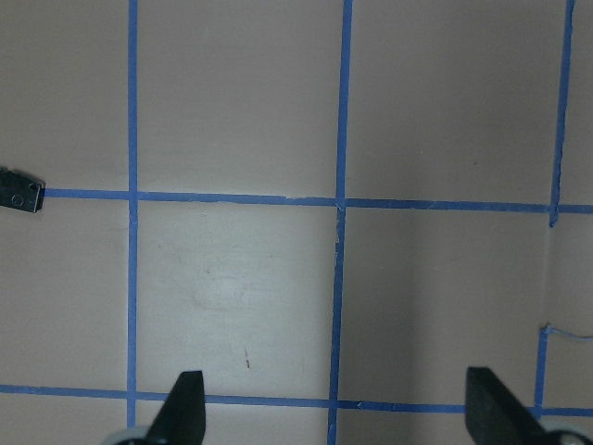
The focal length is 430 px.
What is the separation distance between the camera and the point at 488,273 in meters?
0.497

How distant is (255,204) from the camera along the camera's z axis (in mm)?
496

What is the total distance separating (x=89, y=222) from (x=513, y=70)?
0.513m

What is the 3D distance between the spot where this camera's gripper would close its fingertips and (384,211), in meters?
0.352

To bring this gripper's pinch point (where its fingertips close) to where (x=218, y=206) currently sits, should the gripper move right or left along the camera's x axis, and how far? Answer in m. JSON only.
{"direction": "left", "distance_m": 0.106}

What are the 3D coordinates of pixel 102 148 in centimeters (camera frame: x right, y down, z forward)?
(-22.6, -8.7, 49.5)

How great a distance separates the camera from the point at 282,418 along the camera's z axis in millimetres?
514

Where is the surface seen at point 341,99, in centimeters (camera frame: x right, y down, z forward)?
(4.8, -14.1, 48.5)

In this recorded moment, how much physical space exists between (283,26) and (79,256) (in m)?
0.355

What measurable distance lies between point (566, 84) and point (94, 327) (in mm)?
610

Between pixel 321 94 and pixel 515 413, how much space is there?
1.384 ft

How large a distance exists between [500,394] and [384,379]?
16.13 inches

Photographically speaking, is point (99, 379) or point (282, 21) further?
point (99, 379)

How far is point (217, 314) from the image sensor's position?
1.662 ft

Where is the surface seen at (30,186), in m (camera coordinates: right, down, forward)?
(-0.308, -0.043, 0.490)

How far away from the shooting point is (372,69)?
482 millimetres

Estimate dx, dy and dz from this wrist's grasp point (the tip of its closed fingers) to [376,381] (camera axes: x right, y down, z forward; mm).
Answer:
(79, 129, 348)

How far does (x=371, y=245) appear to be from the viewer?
0.497 m

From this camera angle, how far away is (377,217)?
49.4 cm

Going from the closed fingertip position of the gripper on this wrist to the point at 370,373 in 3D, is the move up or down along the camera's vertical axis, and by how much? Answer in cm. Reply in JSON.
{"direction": "down", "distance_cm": 11.9}

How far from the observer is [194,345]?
0.510 metres

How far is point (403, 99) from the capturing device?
0.484 m

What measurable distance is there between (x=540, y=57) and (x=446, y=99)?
0.114 meters
